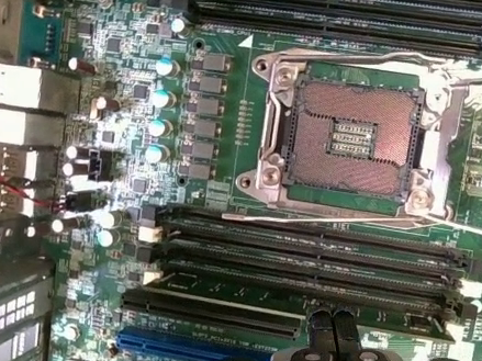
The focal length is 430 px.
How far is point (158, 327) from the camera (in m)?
0.224
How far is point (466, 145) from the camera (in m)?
0.199
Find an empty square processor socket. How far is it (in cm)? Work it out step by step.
Location: (349, 138)
Edges: (288, 128), (415, 145)
Size in pixels = sqrt((415 - 288)^2 + (145 - 128)^2) = 128 px
Actual size ≈ 6.0 cm
Depth = focal length * actual size / size in pixels = 430 * 6.0 / 128 = 20.2 cm
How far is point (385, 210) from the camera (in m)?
0.204
